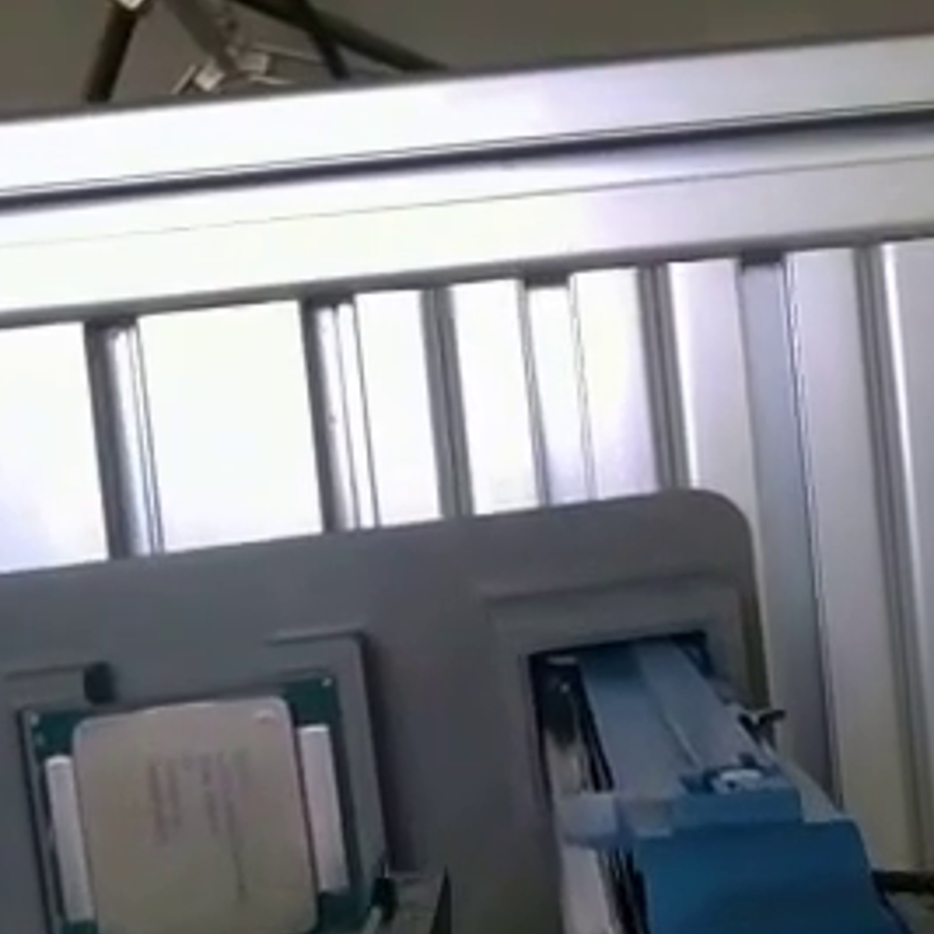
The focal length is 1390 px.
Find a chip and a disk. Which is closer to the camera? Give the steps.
Chip: pixel (197, 820), depth ≈ 23.4 cm
Disk: pixel (743, 921), depth ≈ 11.9 cm
Compare the depths: 11.9 < 23.4
Answer: disk
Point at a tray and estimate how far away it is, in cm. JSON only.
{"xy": [480, 596], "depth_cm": 24.7}
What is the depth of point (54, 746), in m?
0.236
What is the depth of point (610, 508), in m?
0.250
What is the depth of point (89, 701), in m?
0.238
